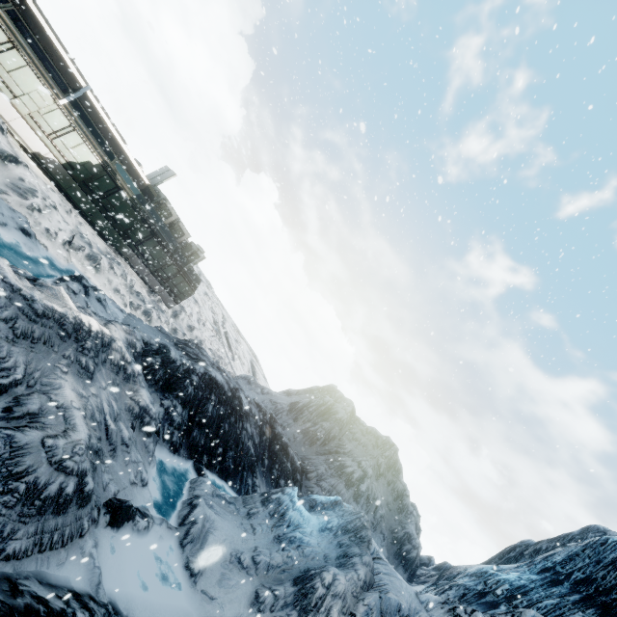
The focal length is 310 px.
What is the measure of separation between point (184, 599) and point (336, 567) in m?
5.10

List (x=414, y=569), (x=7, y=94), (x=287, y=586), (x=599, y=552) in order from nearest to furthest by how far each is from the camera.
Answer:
(x=287, y=586)
(x=7, y=94)
(x=599, y=552)
(x=414, y=569)

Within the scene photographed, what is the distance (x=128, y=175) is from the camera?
20.4 metres

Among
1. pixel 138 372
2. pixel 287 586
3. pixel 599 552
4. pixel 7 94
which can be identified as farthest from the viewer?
pixel 599 552

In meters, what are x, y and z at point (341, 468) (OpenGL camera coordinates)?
(2.95, -14.17, -27.39)

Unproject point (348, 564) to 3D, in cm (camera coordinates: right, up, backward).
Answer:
(136, -867, -1045)

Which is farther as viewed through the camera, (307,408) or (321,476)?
(307,408)

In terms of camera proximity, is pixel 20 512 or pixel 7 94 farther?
pixel 7 94

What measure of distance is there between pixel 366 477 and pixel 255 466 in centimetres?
1326

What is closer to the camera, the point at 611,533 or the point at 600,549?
the point at 600,549

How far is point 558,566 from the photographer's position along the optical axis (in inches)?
645

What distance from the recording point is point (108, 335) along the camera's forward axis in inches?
373

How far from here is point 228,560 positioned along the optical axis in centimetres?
945

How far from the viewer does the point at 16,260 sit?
1124cm

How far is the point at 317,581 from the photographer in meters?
9.30

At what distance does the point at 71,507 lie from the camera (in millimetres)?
5797

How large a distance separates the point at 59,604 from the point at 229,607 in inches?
222

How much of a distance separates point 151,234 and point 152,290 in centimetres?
455

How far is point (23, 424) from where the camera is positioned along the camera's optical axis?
18.7 ft

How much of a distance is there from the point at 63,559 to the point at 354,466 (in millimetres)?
25825

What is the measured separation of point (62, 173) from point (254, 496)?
66.1 ft

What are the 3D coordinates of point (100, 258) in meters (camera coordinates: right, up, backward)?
(-11.51, 2.75, -17.09)

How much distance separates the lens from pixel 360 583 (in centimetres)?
984
